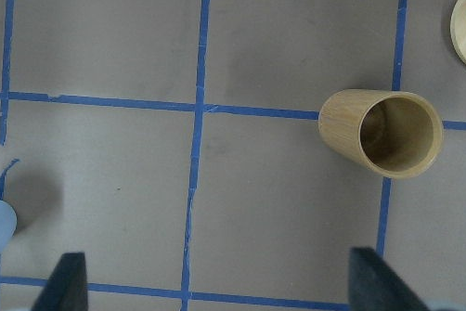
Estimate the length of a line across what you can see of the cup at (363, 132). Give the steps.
Real size ≈ 13.5 cm
Edge pixels: (320, 130), (442, 137)
Apparent size = √((442 - 320)² + (137 - 130)²) = 122 px
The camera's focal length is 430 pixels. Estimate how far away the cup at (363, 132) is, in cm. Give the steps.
Depth = focal length · real size / apparent size = 430 · 13.5 / 122 = 47.6 cm
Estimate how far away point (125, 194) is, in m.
0.542
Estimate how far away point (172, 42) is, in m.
0.530
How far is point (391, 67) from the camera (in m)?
0.522
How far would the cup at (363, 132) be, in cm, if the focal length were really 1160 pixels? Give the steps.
Depth = focal length · real size / apparent size = 1160 · 13.5 / 122 = 128.4 cm
